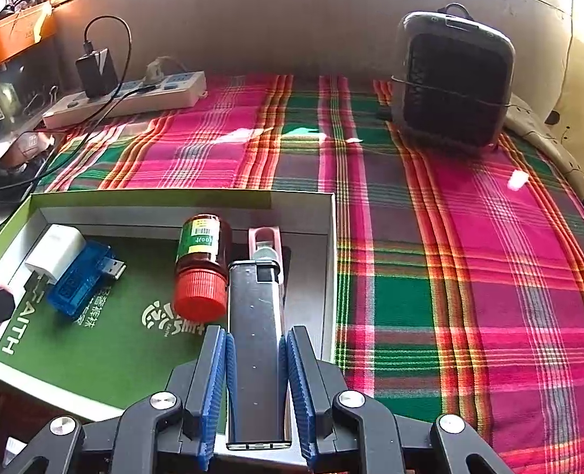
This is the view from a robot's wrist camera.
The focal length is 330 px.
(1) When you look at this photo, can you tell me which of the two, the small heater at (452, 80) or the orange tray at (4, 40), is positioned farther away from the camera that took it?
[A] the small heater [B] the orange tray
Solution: [B] the orange tray
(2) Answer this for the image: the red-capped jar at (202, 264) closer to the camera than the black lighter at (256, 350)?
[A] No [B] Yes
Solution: [A] No
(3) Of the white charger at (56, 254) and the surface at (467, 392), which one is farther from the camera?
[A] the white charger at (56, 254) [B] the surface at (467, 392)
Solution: [A] the white charger at (56, 254)
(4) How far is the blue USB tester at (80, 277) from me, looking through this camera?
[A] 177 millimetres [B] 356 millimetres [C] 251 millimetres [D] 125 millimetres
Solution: [A] 177 millimetres
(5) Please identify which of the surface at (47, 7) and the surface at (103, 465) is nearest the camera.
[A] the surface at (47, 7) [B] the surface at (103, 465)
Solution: [B] the surface at (103, 465)
